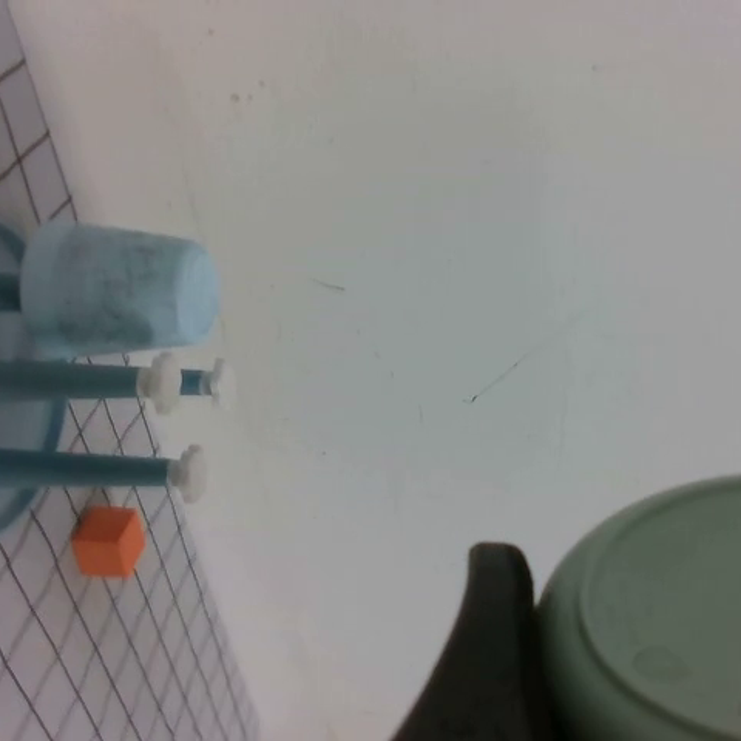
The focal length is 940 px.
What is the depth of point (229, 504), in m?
0.84
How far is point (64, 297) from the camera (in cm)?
51.5
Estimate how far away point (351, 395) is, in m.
0.74
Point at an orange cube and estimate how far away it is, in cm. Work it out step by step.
Position in the image: (110, 539)
Edges: (73, 541), (144, 541)
Size in pixels = 144 - 73 = 71 px
Actual size ≈ 5.3 cm
Depth = focal length · actual size / size in pixels = 940 · 5.3 / 71 = 70.2 cm
